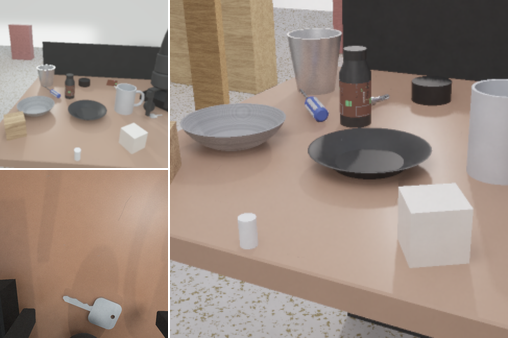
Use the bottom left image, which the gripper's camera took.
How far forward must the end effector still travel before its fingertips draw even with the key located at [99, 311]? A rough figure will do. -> About 19 millimetres, forward only.
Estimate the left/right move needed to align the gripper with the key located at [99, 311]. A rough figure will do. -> 5 millimetres to the right, roughly.
